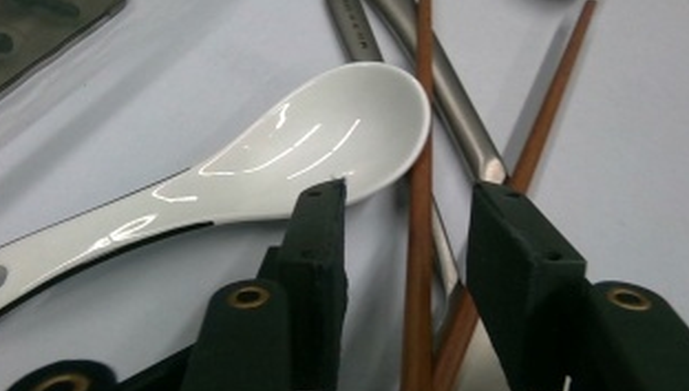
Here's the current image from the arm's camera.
closer to viewer point (60,277) vs point (327,98):
point (60,277)
distance from point (356,45) to point (623,51):
10.9cm
camera-to-point (142,32) distance:
17.2cm
